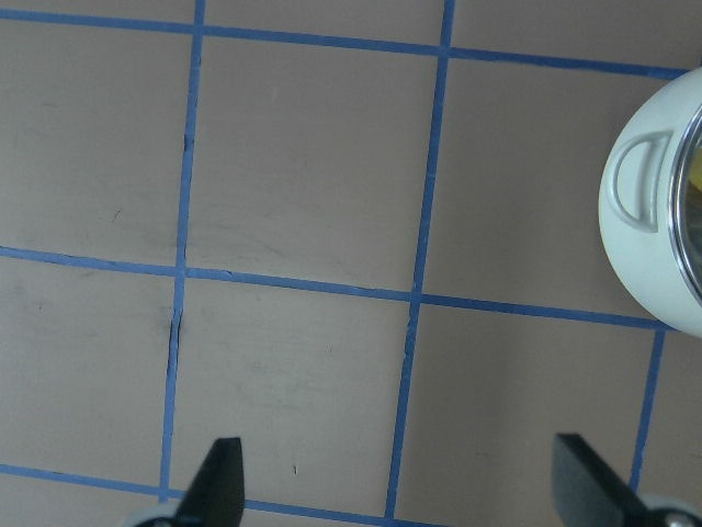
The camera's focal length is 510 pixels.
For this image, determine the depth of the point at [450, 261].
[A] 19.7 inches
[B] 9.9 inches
[A]
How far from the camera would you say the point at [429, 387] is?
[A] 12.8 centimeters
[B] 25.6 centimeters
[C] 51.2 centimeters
[C]
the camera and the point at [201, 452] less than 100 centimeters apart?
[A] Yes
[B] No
[A]
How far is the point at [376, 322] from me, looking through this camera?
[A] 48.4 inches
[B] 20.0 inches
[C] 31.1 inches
[B]
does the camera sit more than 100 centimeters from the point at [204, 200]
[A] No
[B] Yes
[A]
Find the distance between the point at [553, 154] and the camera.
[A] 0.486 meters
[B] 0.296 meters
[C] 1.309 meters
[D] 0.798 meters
[A]
